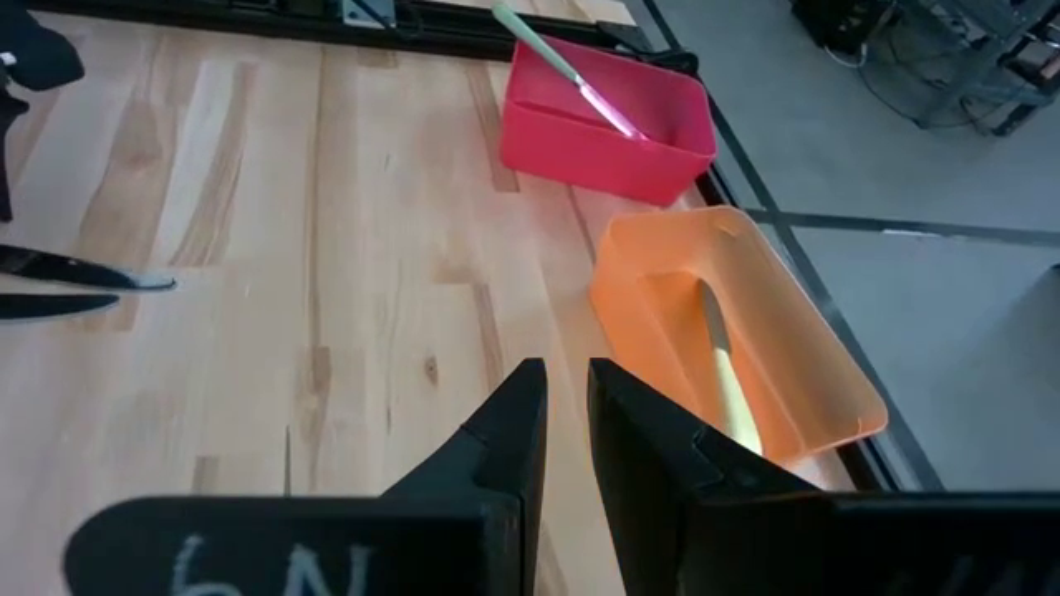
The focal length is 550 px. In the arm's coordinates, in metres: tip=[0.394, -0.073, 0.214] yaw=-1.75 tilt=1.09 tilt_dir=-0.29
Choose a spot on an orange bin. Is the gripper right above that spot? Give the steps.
Orange bin: pixel (815, 403)
Where the gripper would land: below the image
Offset right in the image ~ 0.230 m
Offset up in the image ~ 0.131 m
Image right, in the arm's axes = (cos(yaw), sin(yaw)) = (cos(-1.75), sin(-1.75)) = (-0.178, -0.984)
Image up, in the arm's axes = (-sin(yaw), cos(yaw)) = (0.984, -0.178)
Move = offset right * image right + offset up * image up = 0.230 * (-0.178, -0.984) + 0.131 * (0.984, -0.178) = (0.088, -0.250) m
New position = tip + move = (0.394, -0.073) + (0.088, -0.250) = (0.482, -0.323) m
Distance to move = sqrt(0.088**2 + (-0.250)**2) = 0.265 m
Lined up (within 0.02 m)? 0.265 >= 0.02, so no
